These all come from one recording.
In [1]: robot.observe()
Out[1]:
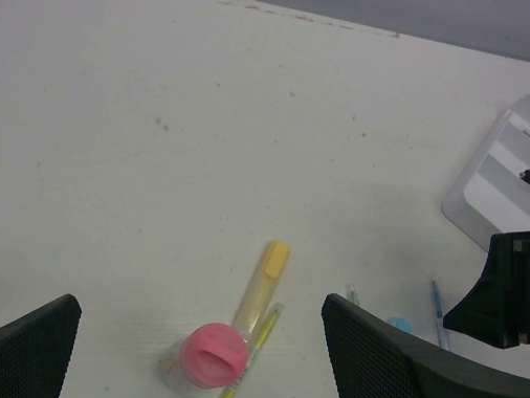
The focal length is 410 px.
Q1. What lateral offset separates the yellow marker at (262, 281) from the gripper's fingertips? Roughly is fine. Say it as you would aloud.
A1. five centimetres to the right

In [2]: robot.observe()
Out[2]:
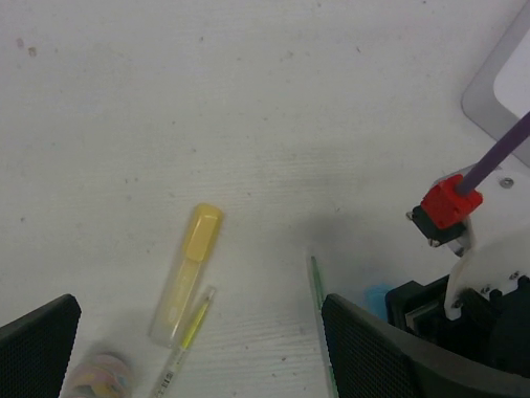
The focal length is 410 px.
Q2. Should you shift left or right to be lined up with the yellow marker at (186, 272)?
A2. left

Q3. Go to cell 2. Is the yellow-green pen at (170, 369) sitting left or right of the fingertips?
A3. left

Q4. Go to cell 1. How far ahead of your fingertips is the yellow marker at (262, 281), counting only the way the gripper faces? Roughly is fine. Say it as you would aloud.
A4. eighteen centimetres

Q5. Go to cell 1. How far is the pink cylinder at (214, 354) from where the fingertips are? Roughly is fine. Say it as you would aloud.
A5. eleven centimetres

